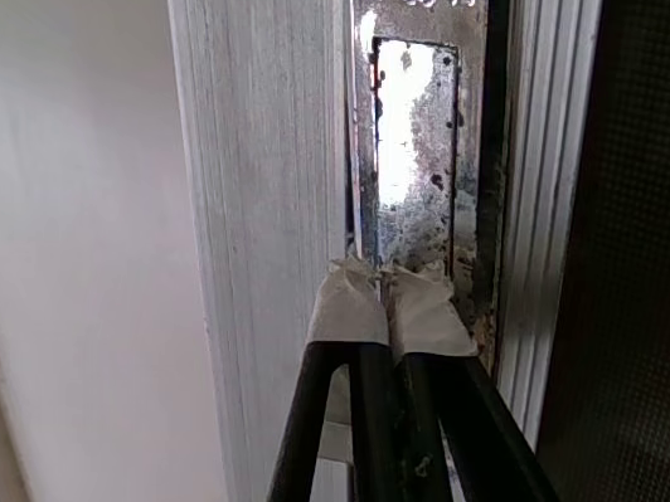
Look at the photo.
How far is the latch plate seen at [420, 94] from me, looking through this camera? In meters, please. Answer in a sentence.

The latch plate seen at [420, 94] appears at a camera distance of 0.129 m.

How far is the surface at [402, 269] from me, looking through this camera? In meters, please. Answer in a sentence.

The surface at [402, 269] appears at a camera distance of 0.133 m.

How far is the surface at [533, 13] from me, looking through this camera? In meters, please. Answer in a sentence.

The surface at [533, 13] appears at a camera distance of 0.121 m.

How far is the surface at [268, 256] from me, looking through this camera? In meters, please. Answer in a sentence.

The surface at [268, 256] appears at a camera distance of 0.166 m.

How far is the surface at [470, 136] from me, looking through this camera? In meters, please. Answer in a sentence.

The surface at [470, 136] appears at a camera distance of 0.129 m.

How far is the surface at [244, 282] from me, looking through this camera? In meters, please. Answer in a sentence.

The surface at [244, 282] appears at a camera distance of 0.173 m.

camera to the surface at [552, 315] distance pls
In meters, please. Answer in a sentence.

From the lens, the surface at [552, 315] is about 0.142 m away.

